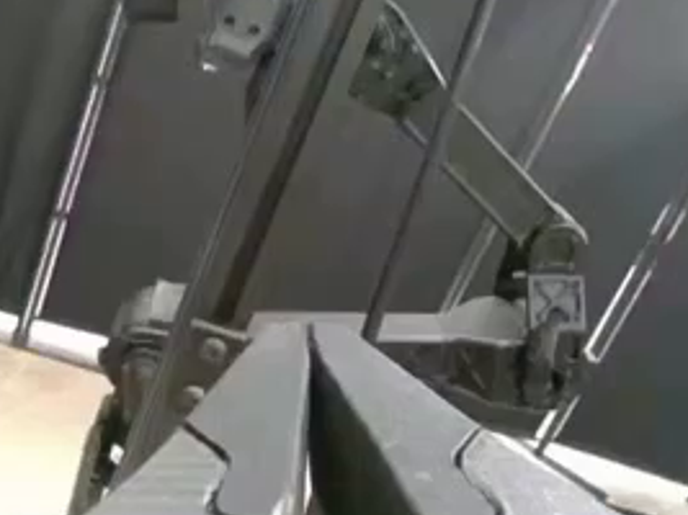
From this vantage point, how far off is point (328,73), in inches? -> About 17.4 in.
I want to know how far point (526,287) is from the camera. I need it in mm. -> About 608 mm.
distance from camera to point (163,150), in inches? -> About 60.0 in.
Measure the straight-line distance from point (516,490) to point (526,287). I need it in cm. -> About 55.4 cm.
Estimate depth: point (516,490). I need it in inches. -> About 2.6 in.
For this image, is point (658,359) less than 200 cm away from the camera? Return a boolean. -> False
